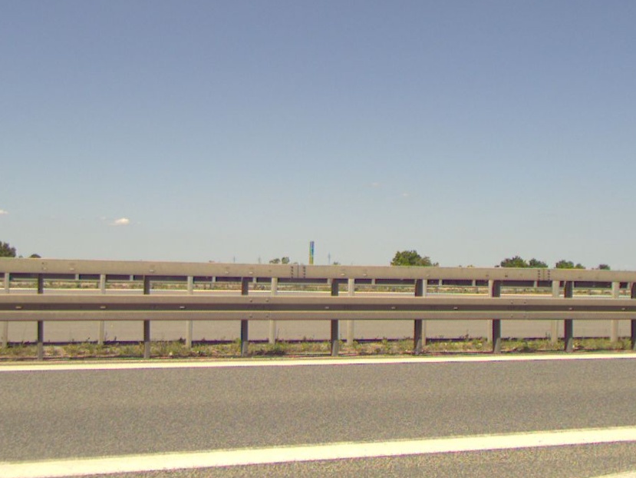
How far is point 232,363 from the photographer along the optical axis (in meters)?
8.54

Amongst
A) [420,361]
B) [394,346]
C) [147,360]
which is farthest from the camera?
[394,346]

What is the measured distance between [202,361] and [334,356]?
1719 mm

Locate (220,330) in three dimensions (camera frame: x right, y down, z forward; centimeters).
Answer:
(-177, 159, 1351)

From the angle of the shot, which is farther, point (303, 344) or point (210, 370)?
point (303, 344)

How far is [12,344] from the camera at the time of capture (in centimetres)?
988

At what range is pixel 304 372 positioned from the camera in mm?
8050

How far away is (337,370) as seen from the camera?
845cm

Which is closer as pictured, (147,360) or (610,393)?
(610,393)

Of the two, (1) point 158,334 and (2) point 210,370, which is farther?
(1) point 158,334

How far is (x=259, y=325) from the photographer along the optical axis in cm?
1463

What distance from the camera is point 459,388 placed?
7621 millimetres

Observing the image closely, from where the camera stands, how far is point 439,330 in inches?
588

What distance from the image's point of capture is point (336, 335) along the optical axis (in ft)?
42.1

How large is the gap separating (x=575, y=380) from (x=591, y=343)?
474cm

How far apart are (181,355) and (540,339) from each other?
6629mm

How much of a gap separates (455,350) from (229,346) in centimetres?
314

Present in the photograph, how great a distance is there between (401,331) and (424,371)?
4.94 m

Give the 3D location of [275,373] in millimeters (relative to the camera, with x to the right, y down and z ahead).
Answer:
(-469, 1362, 7956)

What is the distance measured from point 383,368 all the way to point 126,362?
2.87 metres

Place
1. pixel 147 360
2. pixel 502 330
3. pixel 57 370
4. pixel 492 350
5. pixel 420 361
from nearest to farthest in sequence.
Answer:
pixel 57 370
pixel 147 360
pixel 420 361
pixel 492 350
pixel 502 330

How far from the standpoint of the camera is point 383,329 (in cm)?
1473

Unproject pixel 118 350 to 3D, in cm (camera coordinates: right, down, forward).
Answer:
(-271, 145, 1005)
